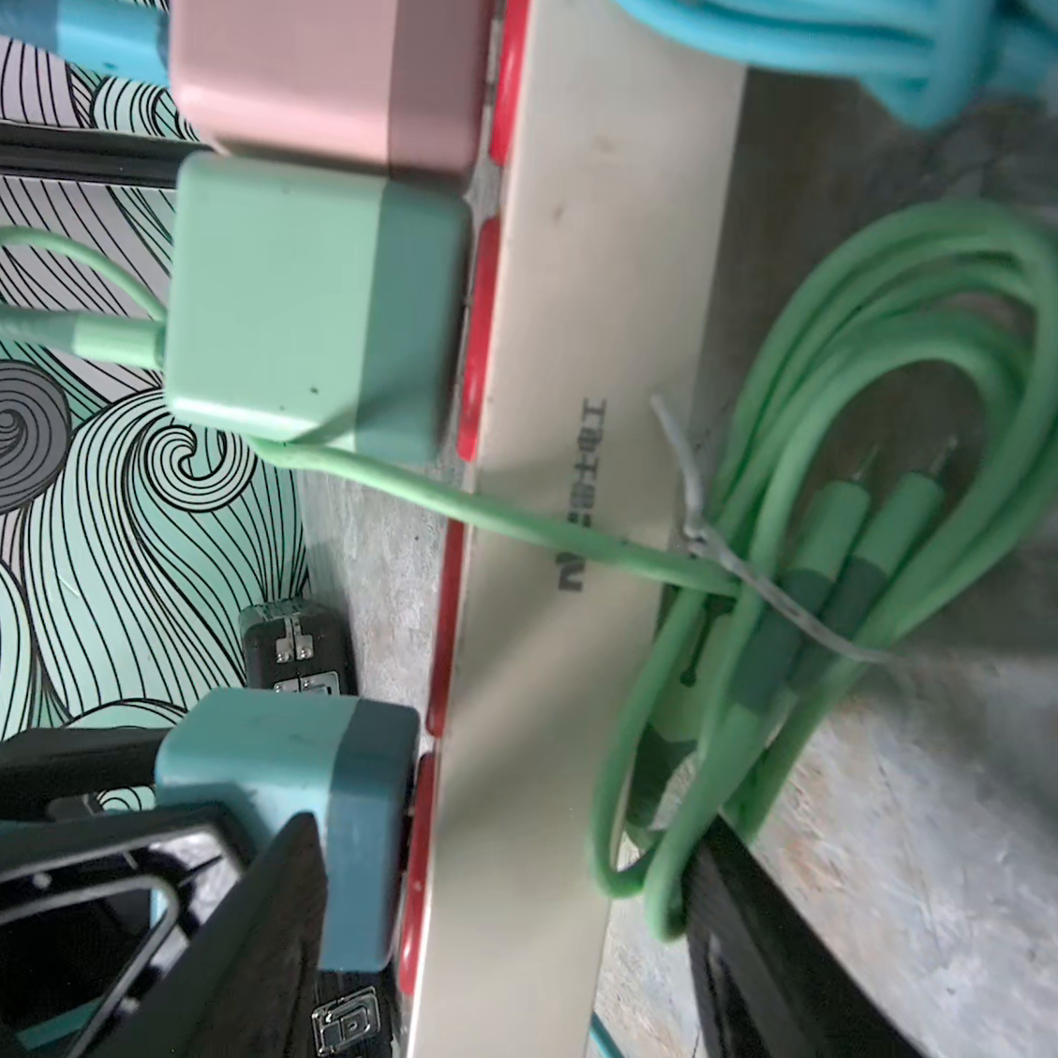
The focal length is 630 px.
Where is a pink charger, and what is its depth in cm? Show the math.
Location: (330, 37)
Opposite edges: (170, 42), (485, 57)
Size in pixels = sqrt((485 - 170)**2 + (57 - 42)**2) = 315 px
True size ~ 4.2 cm
Depth = focal length * true size / size in pixels = 630 * 4.2 / 315 = 8.4 cm
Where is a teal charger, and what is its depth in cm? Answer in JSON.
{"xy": [299, 342], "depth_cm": 9.6}
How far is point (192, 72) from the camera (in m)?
0.085
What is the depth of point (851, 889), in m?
0.110
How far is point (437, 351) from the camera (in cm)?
9.7
